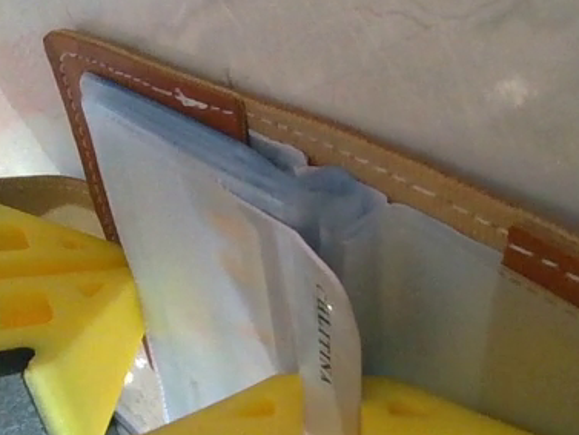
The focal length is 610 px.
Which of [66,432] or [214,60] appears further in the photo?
[66,432]

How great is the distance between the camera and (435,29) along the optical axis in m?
0.062

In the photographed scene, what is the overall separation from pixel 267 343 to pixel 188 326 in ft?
0.101

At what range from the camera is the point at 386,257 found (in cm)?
8.0

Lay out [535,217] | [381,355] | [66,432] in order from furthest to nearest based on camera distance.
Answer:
[66,432] > [381,355] > [535,217]

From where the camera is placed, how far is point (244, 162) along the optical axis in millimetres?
86

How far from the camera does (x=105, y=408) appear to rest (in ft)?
0.423

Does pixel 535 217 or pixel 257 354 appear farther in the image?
pixel 257 354

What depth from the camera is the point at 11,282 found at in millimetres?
123

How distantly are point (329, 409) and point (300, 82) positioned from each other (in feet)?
0.155

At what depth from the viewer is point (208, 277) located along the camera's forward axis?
0.345 feet

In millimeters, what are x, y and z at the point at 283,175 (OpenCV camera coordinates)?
(-1, -6, 82)

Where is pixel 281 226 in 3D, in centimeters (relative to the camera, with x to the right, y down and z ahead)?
(-0.1, 0.1, 8.0)

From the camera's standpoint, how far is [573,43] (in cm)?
5.3

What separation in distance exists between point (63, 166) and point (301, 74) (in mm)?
103

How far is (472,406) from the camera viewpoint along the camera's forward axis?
8.0 centimetres

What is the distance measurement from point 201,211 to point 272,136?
1.9 cm

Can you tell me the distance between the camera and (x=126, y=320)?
133mm

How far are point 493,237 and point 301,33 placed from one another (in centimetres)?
3.5

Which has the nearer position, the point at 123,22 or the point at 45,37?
the point at 123,22

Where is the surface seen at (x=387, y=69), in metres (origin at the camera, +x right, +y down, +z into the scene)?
(0.012, -0.017, 0.070)

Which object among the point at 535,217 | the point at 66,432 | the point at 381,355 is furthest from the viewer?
the point at 66,432

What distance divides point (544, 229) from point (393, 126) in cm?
2.2
